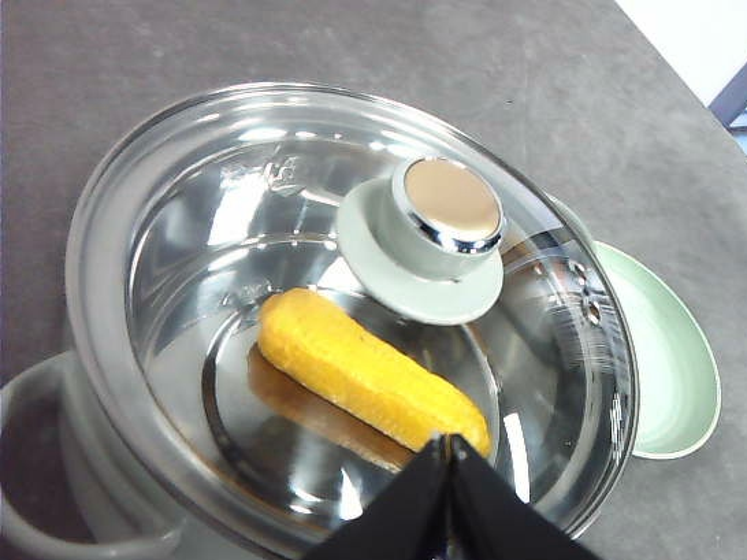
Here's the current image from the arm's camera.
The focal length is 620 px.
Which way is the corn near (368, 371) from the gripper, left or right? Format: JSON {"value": "left"}
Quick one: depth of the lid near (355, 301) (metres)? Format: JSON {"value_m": 0.336}
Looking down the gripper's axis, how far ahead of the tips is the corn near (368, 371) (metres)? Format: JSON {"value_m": 0.162}
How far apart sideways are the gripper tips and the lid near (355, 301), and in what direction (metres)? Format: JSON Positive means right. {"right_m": -0.050}
